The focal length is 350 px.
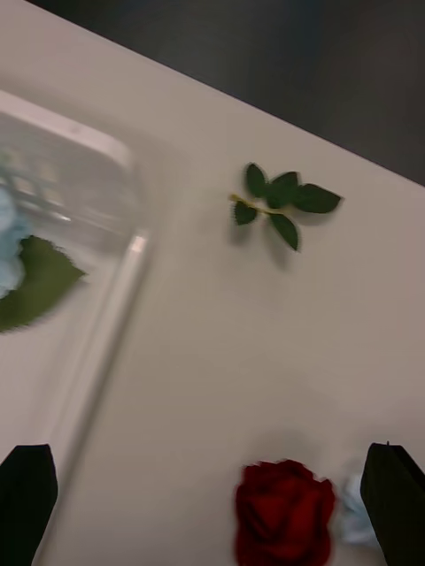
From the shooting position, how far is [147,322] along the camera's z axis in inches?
13.01

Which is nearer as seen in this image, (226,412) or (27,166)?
(27,166)

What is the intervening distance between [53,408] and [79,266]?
0.12 m

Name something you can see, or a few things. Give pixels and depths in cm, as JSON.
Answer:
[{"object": "red rose", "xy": [284, 510], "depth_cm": 27.7}]

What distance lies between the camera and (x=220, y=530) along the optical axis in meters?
0.31

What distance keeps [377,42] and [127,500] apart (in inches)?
77.08

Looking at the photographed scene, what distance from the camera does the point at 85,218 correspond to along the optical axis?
31.2 cm

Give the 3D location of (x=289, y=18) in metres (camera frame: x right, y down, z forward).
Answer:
(0.330, -1.118, 1.443)

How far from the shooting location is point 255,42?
1377 millimetres

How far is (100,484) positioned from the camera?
11.58 inches

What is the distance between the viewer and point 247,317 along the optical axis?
355 millimetres

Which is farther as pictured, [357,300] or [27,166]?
[357,300]

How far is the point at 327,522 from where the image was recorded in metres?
0.28

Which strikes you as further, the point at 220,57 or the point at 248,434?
the point at 220,57

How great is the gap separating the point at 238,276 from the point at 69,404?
7.76 inches

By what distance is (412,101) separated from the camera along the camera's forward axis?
4.985 feet

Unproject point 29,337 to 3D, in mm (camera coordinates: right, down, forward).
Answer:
(-153, 46, 292)

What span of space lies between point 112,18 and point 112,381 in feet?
4.73
